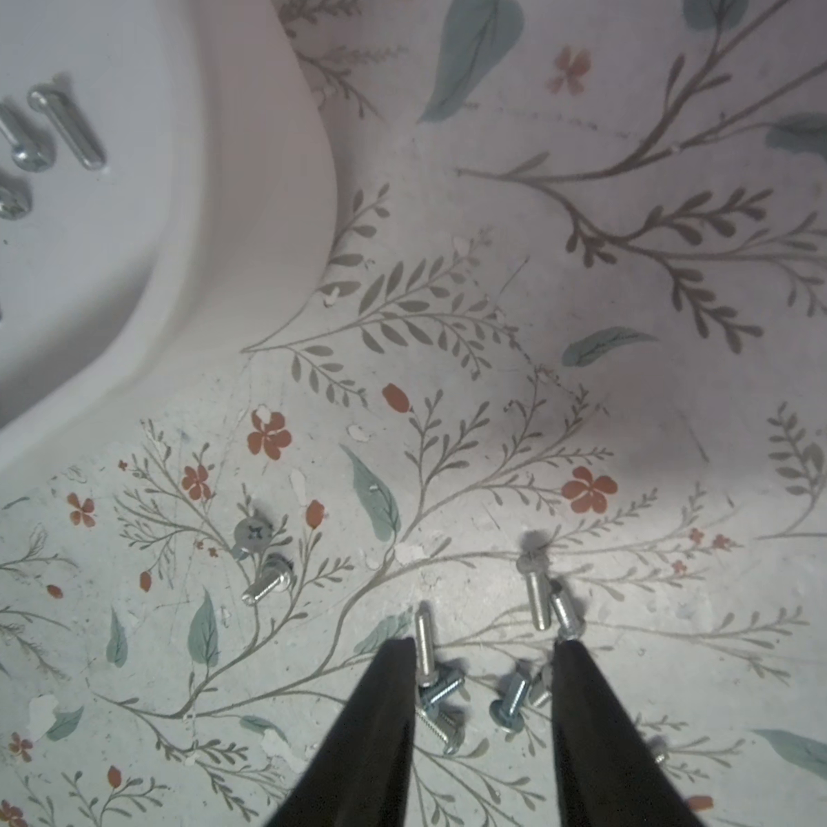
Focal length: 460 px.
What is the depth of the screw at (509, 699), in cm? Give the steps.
Real size ≈ 2.0 cm
Edge pixels: (504, 729), (514, 672)
Size in the image = √((514 − 504)² + (729 − 672)²) = 58 px
Depth = focal length × real size ÷ size in the image = 460 × 2.0 ÷ 58 = 15.9 cm
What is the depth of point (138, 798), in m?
0.207
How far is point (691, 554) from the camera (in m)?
0.131
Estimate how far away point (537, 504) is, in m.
0.139
